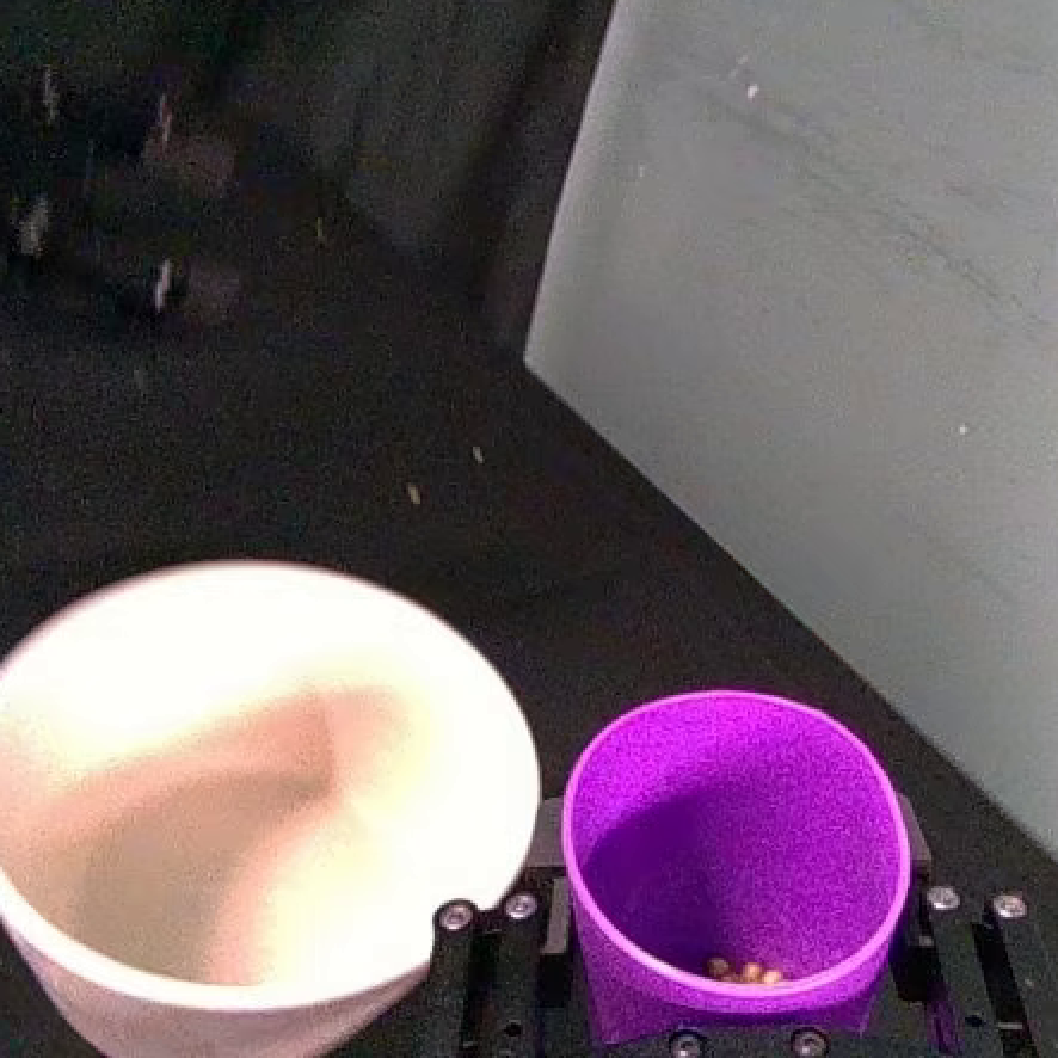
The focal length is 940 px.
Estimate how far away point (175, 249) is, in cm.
57.2
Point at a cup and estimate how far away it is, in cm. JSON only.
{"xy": [732, 832], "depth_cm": 16.5}
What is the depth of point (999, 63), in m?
0.677
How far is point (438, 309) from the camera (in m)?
0.639
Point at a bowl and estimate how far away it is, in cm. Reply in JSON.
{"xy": [125, 982], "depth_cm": 17.7}
